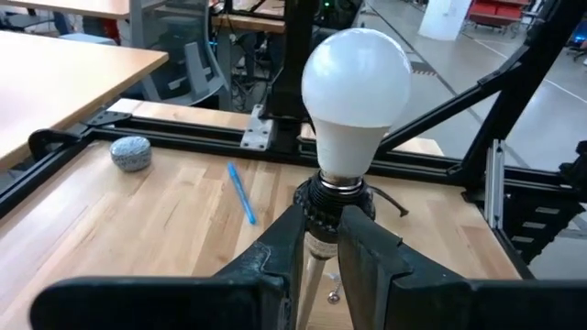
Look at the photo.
Tell me whether the jaws would still fall short of the black socket located at (335, 198) once pushed 10 centimeters along their axis. Answer yes or no.
no
In the wrist image, what vertical offset does the white lightbulb located at (356, 87) have from the end effector's pointing axis?
up 4.3 centimeters
Estimate how far from the lens the white lightbulb located at (356, 87) is.
14.0 centimeters
